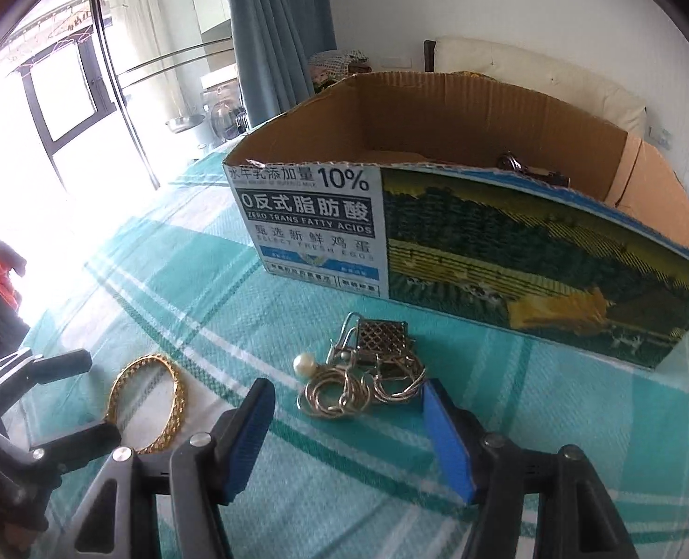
> checking depth order, point x=281, y=493 or point x=257, y=81 nearer the camera?
point x=281, y=493
> What's the distance from my viewpoint to point x=380, y=303 (cm)?
15.7
> Is point x=295, y=521 nearer the camera than point x=211, y=209, or is it the reverse?
point x=295, y=521
> Which is nearer to the camera, would you say: point x=503, y=269 or point x=330, y=159?
point x=503, y=269
